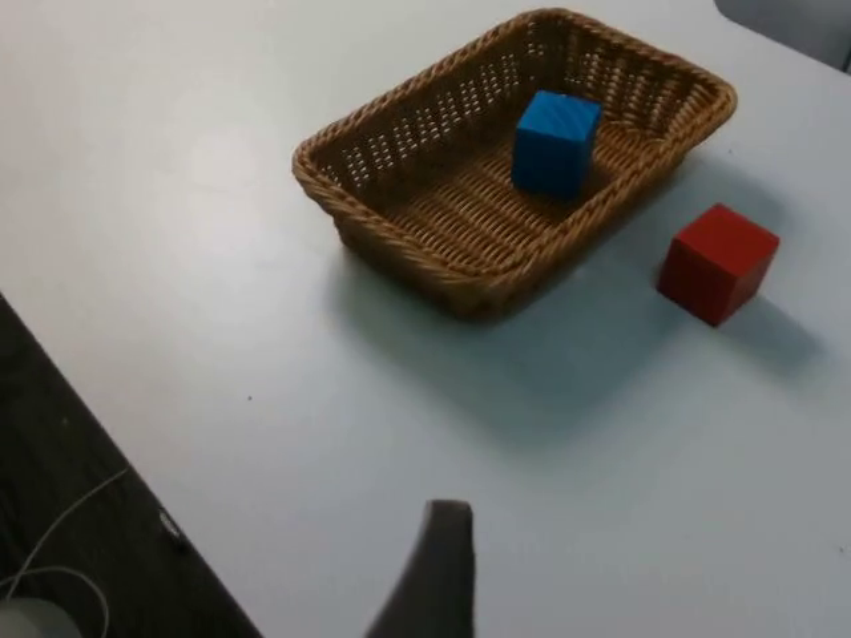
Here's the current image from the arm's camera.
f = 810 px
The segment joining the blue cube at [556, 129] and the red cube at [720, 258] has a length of 14.7 centimeters.
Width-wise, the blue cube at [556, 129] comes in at 5.6 centimeters.
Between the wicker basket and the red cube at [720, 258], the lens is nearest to the red cube.
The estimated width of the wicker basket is 18.4 centimeters.
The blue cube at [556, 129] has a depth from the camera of 57.0 centimeters.
